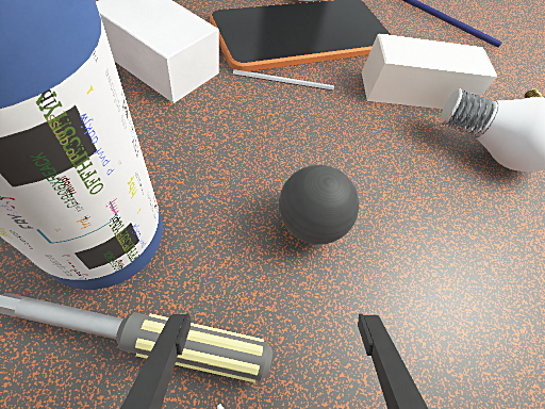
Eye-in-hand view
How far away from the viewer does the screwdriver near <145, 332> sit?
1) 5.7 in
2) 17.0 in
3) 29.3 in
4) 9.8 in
1) 5.7 in

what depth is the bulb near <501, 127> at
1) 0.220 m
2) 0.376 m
1) 0.220 m

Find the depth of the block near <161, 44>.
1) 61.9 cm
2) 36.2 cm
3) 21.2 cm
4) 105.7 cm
3) 21.2 cm

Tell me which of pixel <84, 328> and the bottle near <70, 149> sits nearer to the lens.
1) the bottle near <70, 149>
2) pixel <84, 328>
1) the bottle near <70, 149>

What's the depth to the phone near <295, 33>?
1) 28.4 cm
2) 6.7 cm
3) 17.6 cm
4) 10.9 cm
1) 28.4 cm

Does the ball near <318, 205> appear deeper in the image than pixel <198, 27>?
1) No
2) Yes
1) No

